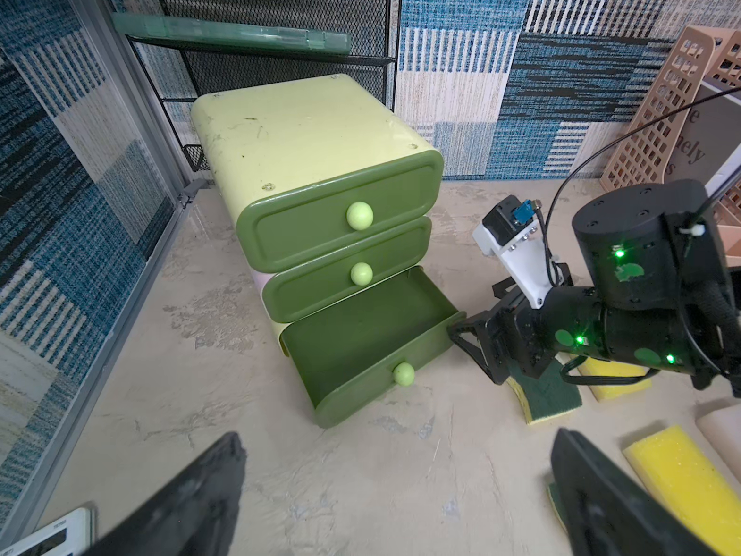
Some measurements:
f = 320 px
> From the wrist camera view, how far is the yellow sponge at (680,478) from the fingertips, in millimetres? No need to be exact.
about 389 millimetres
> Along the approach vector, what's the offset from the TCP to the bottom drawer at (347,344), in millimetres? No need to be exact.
about 251 millimetres
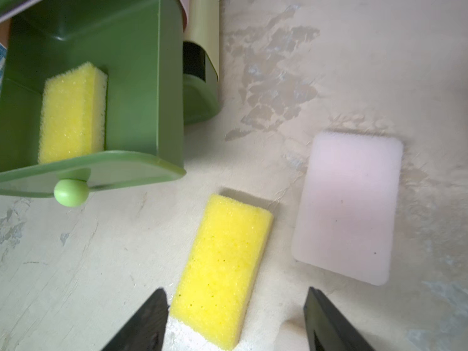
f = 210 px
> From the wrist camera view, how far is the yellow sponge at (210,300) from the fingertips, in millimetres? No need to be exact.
about 111 millimetres
